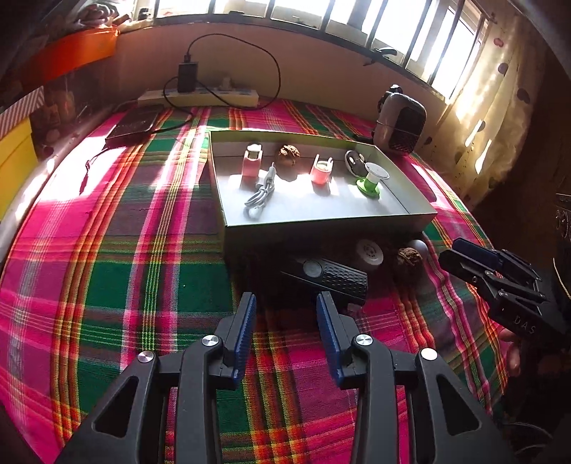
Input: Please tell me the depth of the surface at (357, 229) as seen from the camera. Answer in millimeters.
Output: 177 millimeters
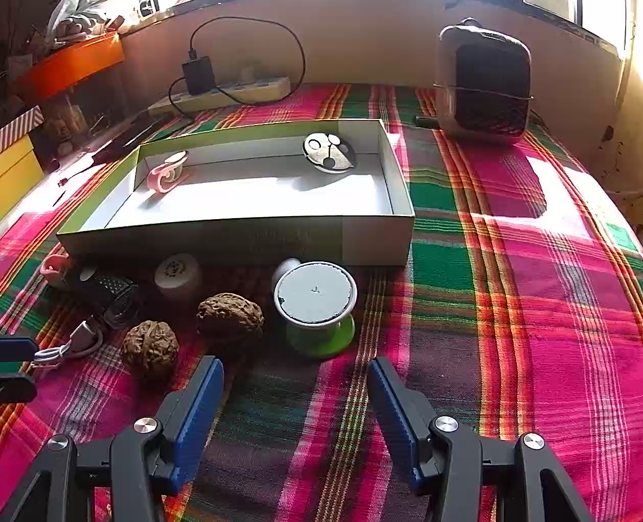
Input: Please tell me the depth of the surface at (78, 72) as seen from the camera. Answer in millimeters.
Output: 369 millimeters
